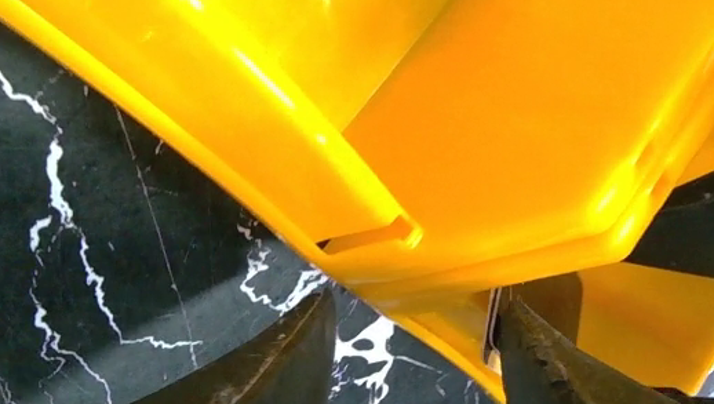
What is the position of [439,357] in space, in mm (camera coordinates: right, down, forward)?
(33, 61, 229)

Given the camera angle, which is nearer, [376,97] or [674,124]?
[674,124]

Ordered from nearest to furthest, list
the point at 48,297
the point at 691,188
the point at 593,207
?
the point at 593,207, the point at 48,297, the point at 691,188

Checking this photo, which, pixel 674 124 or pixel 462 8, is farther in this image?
pixel 462 8

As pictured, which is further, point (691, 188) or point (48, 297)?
point (691, 188)

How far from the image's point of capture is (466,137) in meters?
0.14

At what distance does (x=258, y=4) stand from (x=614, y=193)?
8.8cm

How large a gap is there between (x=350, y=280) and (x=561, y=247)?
5.0 centimetres

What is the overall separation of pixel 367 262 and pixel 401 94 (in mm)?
51

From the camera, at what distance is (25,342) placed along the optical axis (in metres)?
0.14

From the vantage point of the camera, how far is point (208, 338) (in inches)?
6.48

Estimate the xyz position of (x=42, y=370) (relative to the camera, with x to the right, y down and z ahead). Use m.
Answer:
(-0.071, 0.039, 0.142)

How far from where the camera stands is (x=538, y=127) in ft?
0.42

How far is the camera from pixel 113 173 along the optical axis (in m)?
0.14

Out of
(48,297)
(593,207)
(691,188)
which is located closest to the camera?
(593,207)

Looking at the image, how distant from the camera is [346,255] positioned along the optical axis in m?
0.13

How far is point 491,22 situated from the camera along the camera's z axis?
0.508ft

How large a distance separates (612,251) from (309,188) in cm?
6.2

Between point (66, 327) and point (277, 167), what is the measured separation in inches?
2.70

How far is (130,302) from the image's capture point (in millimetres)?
148

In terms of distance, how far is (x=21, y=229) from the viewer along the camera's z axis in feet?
0.42

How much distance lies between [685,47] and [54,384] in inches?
6.24

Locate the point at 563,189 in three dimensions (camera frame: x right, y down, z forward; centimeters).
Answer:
(4.1, -0.3, 11.6)
